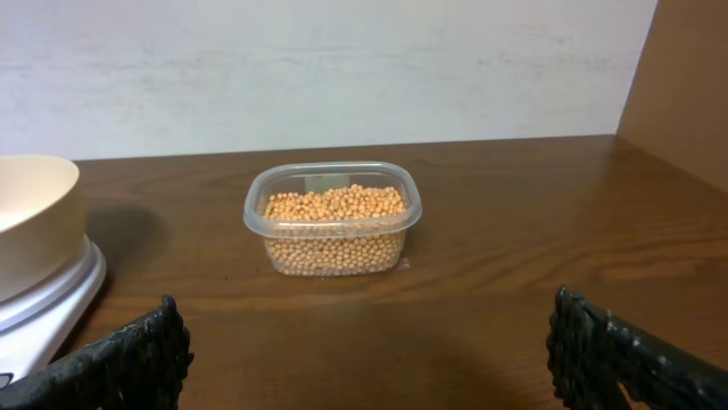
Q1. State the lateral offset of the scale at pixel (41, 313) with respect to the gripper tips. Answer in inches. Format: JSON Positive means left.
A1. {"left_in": 9.7}

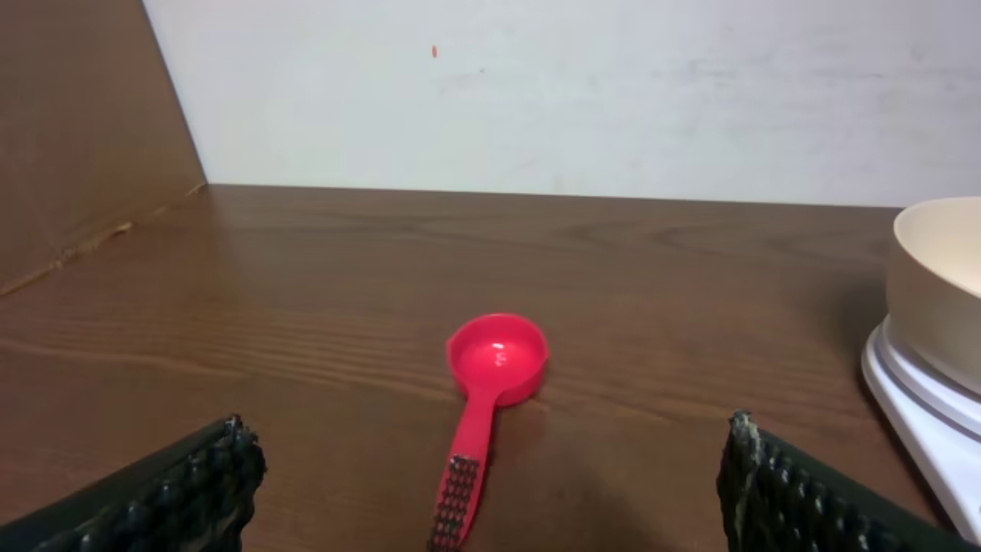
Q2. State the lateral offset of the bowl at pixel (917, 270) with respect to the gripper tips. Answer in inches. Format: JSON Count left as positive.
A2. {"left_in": -8.7}

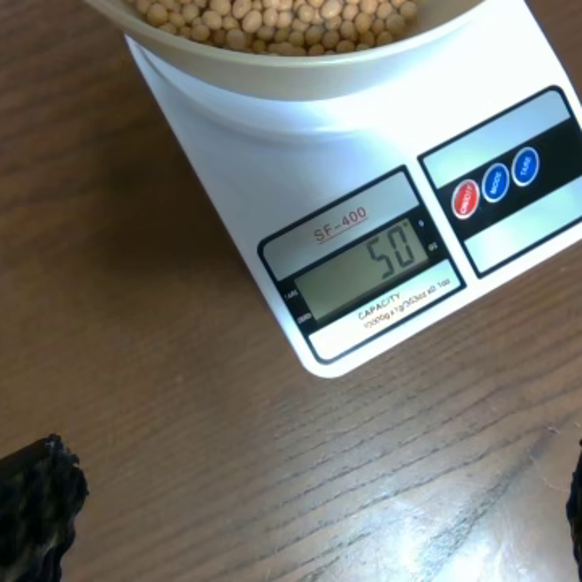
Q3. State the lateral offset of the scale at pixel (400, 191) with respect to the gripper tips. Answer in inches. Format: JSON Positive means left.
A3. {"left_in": -1.1}

